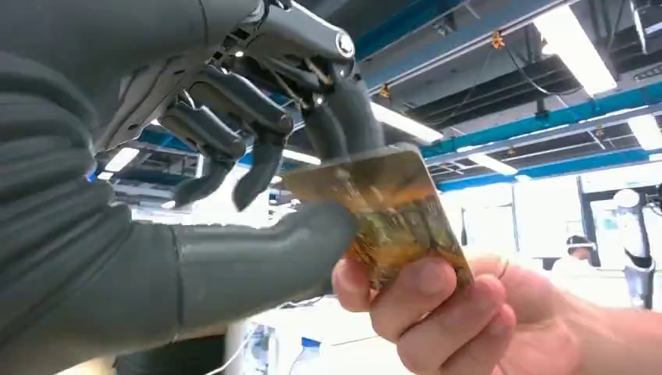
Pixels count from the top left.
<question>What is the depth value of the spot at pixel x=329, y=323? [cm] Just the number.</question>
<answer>38.6</answer>
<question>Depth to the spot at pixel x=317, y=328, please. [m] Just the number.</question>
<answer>0.393</answer>
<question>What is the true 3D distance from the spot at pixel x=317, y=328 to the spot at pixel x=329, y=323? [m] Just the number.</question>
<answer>0.018</answer>
